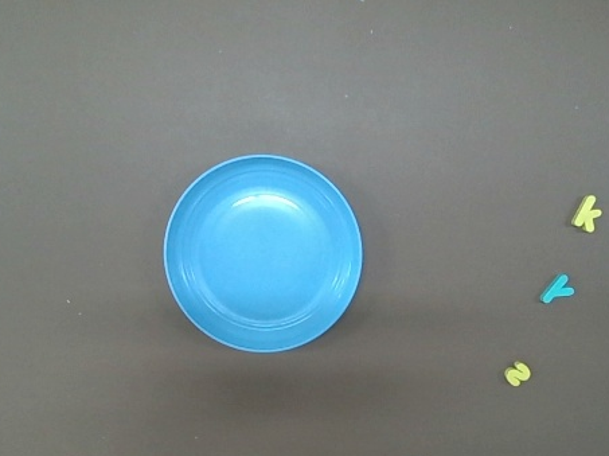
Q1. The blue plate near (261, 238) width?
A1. 19.8 centimetres

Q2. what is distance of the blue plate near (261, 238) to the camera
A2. 53.7 centimetres

